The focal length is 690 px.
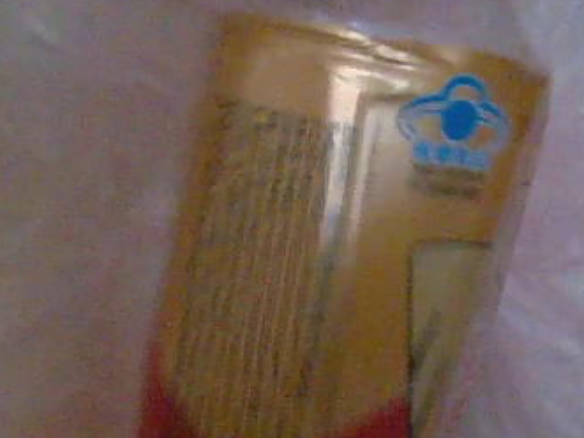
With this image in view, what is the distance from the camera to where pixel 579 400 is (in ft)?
0.641

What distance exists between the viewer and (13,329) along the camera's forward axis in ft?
0.744

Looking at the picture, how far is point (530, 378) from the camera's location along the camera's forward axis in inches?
7.79

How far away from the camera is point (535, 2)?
20.1 cm

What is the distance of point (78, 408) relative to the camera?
22.2cm

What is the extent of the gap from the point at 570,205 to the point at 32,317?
0.171 meters

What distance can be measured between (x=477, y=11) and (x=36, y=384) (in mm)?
180

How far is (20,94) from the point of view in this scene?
227 mm

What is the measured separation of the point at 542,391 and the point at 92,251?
0.145 m

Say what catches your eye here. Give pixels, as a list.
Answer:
- gold-and-red-labelled bottle (318, 391)

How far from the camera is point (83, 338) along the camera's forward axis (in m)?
0.223

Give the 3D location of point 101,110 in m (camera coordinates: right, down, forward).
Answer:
(-0.060, -0.034, 0.223)

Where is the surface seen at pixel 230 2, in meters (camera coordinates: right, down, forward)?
(-0.019, -0.065, 0.216)

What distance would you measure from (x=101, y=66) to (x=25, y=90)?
1.06 inches

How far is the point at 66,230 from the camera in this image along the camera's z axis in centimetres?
22.4
